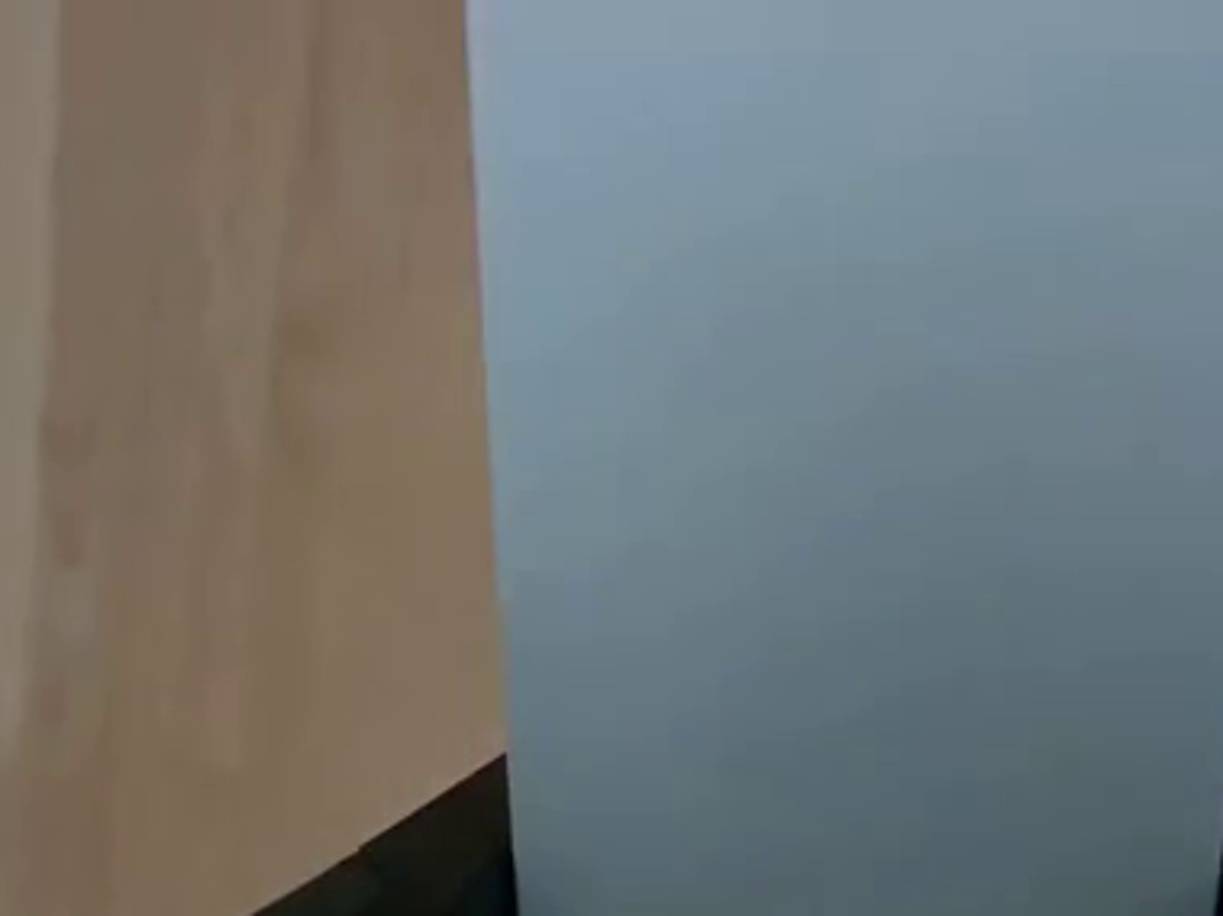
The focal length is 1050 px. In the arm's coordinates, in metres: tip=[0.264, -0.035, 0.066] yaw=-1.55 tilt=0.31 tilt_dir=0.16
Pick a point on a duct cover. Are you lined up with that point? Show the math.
Duct cover: pixel (882, 549)
Where the gripper would land: (829, 764)
Gap right in the image: about 0.000 m
Gap up in the image: about 0.023 m
Image right, in the arm's axes = (cos(yaw), sin(yaw)) = (cos(-1.55), sin(-1.55)) = (0.021, -1.000)
Image up, in the arm's axes = (-sin(yaw), cos(yaw)) = (1.000, 0.021)
Move = gap right * image right + gap up * image up = 0.000 * (0.021, -1.000) + 0.023 * (1.000, 0.021) = (0.023, 0.000) m
New position = tip + move = (0.264, -0.035) + (0.023, 0.000) = (0.287, -0.035) m
Distance to move = sqrt(0.023^2 + 0.000^2) = 0.023 m
Lined up (within 0.02 m)? 0.023 >= 0.02, so no
